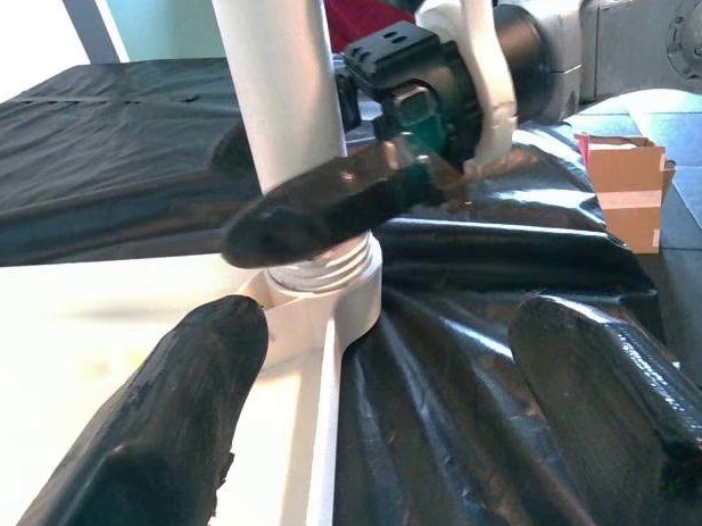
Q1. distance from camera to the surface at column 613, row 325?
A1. Roughly 7.7 centimeters.

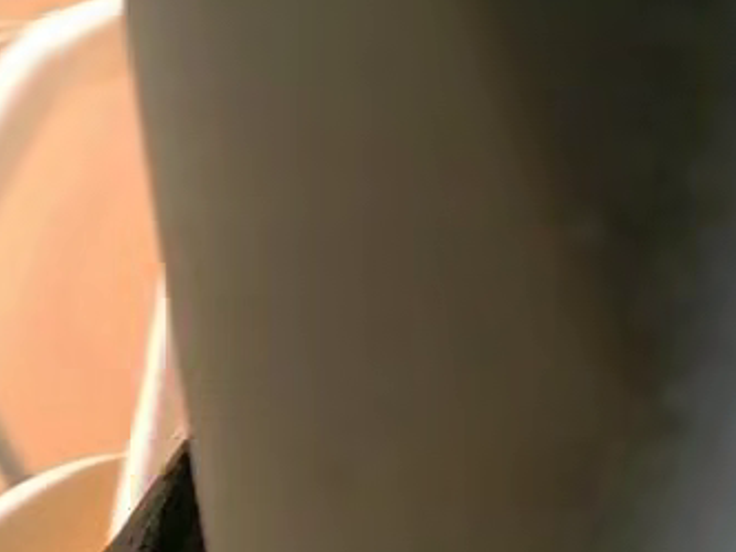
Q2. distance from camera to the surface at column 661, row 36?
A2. Roughly 3.9 centimeters.

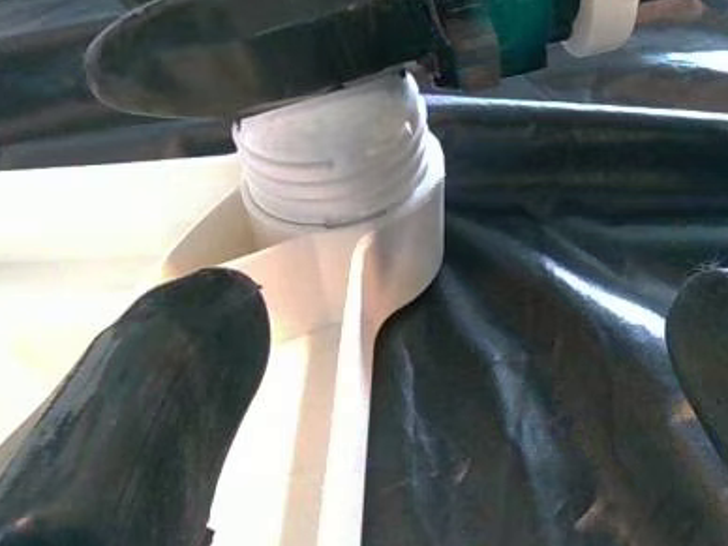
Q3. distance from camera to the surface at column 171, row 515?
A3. Roughly 7.2 centimeters.

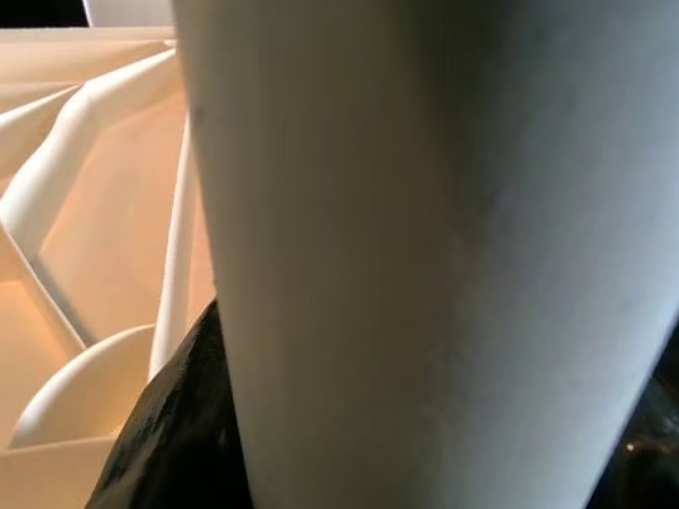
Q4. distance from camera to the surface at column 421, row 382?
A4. Roughly 5.4 centimeters.

